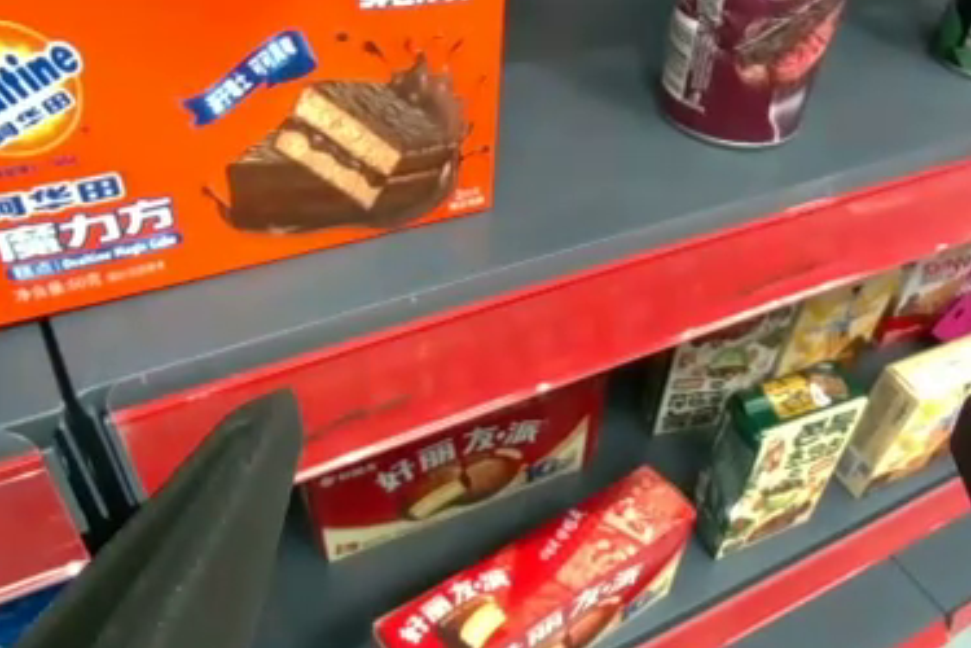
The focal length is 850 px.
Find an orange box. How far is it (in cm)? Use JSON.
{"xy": [143, 136], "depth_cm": 24.5}
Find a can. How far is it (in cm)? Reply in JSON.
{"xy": [752, 27], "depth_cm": 33.3}
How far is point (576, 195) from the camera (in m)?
0.338
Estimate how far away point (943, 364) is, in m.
0.759
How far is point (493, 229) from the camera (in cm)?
31.9
